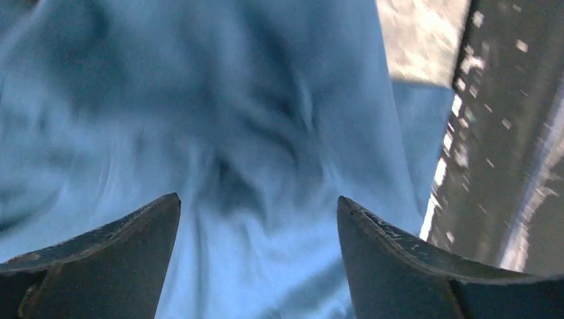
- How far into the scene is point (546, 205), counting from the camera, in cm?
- 20.4 centimetres
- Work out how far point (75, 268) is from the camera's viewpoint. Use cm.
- 6.7 centimetres
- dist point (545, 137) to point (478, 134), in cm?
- 4.0 centimetres
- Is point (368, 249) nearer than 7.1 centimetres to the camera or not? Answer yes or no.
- no
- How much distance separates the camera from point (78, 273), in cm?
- 6.9 centimetres
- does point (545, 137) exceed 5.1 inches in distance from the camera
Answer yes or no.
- yes
